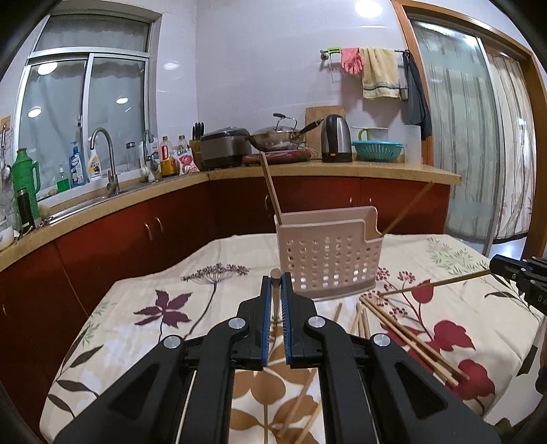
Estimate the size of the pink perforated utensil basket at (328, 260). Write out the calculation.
Physical size: about 15.7 cm
Edge pixels: (327, 209), (334, 297)
Size in pixels = sqrt((334 - 327)^2 + (297 - 209)^2) = 88 px
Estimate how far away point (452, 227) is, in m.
1.246
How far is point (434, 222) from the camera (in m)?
0.646
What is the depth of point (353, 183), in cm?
73.4
